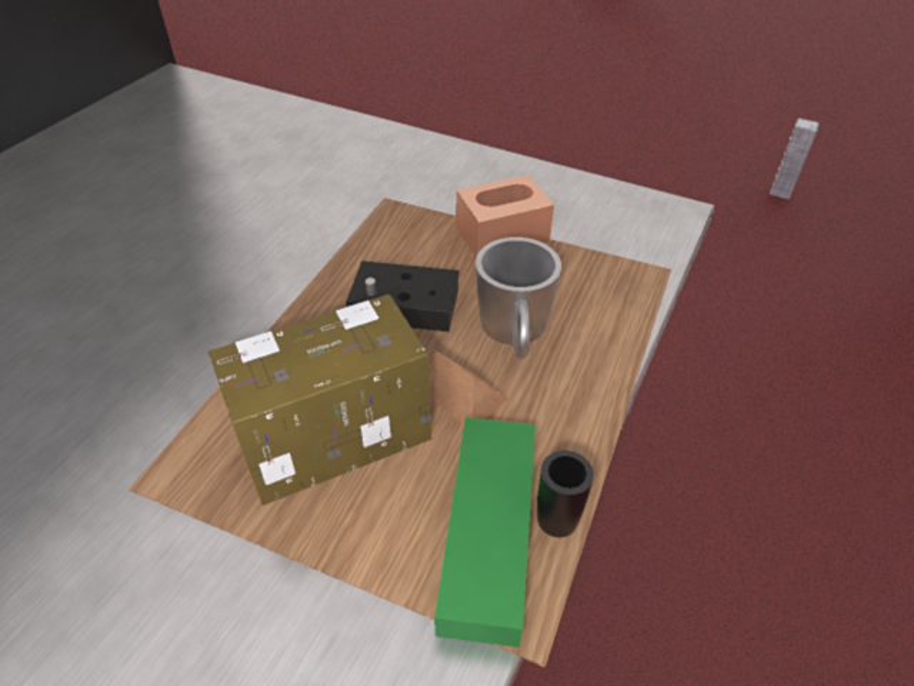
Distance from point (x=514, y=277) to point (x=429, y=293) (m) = 0.079 meters
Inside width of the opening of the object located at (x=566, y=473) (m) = 0.025 meters
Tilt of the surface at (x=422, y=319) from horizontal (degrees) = 90 degrees
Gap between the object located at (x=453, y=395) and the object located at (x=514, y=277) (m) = 0.032 meters
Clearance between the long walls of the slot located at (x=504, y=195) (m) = 0.029 meters
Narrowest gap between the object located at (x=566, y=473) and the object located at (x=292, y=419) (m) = 0.096 meters
